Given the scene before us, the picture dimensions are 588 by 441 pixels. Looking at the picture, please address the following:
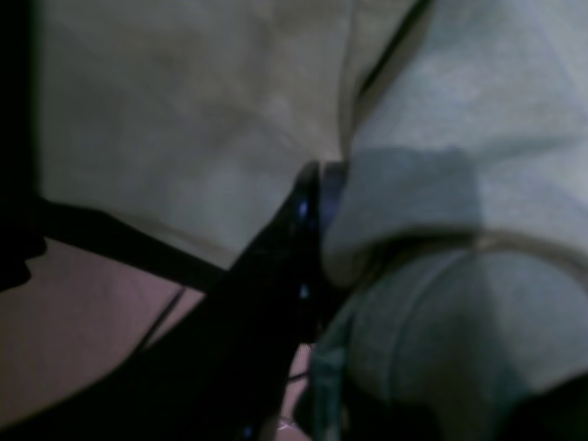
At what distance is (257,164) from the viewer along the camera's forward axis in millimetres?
209

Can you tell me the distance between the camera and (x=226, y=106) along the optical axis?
207mm

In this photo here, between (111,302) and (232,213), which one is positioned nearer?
(232,213)

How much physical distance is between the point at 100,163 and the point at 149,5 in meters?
0.09

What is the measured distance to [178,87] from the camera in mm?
212

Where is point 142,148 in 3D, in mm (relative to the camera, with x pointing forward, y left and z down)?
(228, 76, -36)

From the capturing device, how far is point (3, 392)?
55.23 inches

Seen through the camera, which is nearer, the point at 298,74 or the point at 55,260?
the point at 298,74

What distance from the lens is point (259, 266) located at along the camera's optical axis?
0.264 feet

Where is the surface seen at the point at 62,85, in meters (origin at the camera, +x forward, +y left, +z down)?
(0.234, 0.116, -0.069)

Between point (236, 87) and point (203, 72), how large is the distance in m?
0.02

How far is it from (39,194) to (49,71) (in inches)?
2.73

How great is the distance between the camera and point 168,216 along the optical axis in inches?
9.24

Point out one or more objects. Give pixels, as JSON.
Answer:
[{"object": "T-shirt", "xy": [514, 106]}]

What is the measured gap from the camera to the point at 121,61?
0.22m

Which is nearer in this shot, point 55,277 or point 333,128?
point 333,128

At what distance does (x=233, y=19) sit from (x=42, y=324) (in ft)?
4.33

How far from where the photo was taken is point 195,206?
0.748 ft
